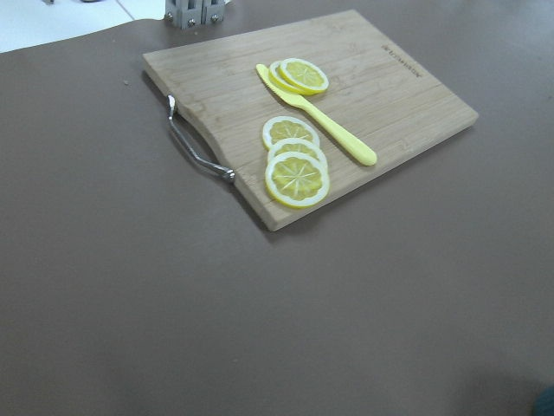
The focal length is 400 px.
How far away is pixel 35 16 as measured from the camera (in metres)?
0.599

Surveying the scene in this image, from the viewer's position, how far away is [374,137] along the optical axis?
0.428m

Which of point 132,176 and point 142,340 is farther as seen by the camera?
point 132,176

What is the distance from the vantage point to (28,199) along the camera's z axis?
313mm

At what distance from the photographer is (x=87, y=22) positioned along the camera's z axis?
2.039 feet

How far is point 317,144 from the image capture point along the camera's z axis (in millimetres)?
394

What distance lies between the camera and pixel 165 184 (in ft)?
1.154

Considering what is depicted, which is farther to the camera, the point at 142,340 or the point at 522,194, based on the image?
the point at 522,194

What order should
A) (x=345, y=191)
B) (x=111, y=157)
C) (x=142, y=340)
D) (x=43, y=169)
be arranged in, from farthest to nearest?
(x=345, y=191)
(x=111, y=157)
(x=43, y=169)
(x=142, y=340)

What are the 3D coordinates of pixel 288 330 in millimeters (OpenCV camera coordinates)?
(8, 89, 300)

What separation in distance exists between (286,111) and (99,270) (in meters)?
0.238

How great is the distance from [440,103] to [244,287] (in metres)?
0.349

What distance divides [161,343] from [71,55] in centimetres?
32.0

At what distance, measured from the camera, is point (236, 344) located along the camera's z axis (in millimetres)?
285

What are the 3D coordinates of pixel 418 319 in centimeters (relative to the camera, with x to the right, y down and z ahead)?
(11.6, 9.0, 33.1)

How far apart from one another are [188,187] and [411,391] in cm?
24.1

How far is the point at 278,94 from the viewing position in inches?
16.64

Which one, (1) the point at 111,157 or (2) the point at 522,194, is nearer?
(1) the point at 111,157

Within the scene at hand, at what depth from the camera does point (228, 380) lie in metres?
0.269

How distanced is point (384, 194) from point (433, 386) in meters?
0.181

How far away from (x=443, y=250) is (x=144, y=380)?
28.1 cm

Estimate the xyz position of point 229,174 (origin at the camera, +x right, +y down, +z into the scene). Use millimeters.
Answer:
(-42, -32, 358)

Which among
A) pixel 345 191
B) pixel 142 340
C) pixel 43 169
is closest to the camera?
pixel 142 340
